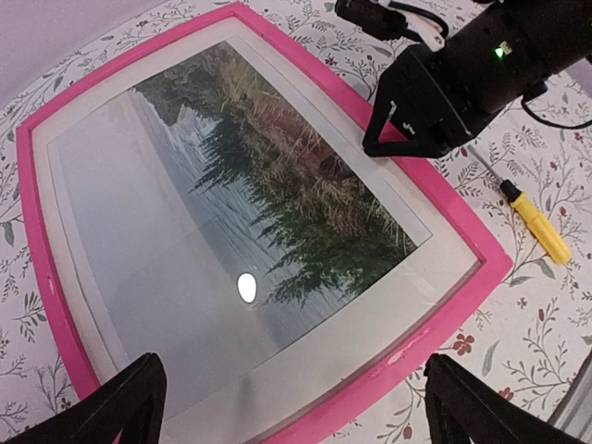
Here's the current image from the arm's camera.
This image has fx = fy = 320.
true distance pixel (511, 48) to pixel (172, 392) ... 29 cm
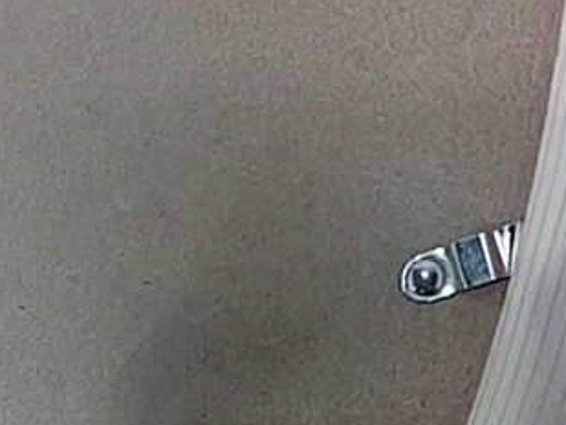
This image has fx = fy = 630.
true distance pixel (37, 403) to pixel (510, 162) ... 12 cm
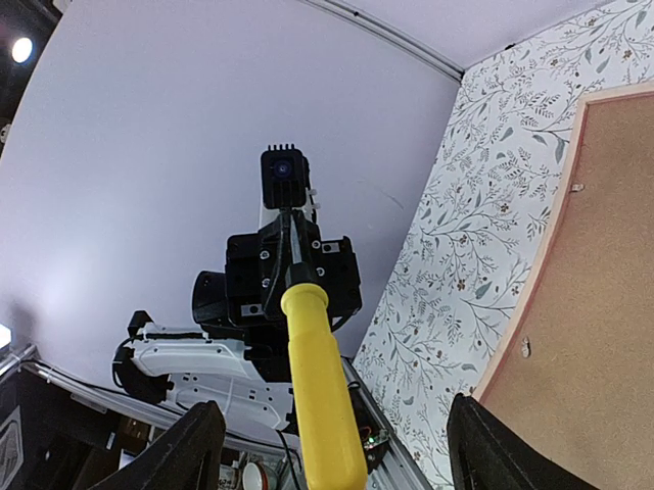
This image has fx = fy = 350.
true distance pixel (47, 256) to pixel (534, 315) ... 88 cm
